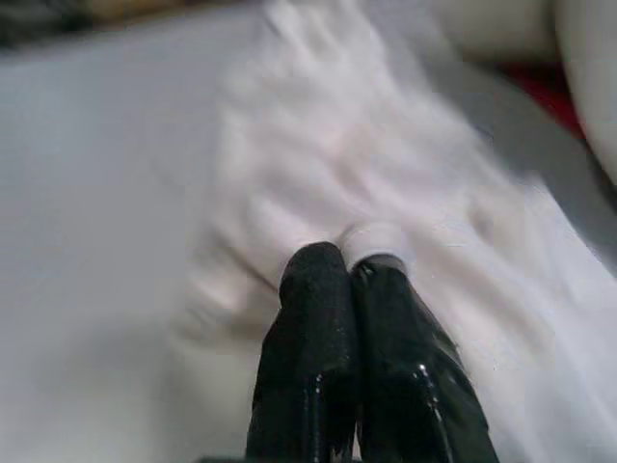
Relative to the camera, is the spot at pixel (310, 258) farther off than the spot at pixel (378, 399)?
Yep
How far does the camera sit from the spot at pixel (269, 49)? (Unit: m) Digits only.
0.372
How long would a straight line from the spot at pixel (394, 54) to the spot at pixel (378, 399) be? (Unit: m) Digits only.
0.351
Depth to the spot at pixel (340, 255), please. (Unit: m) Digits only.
0.090
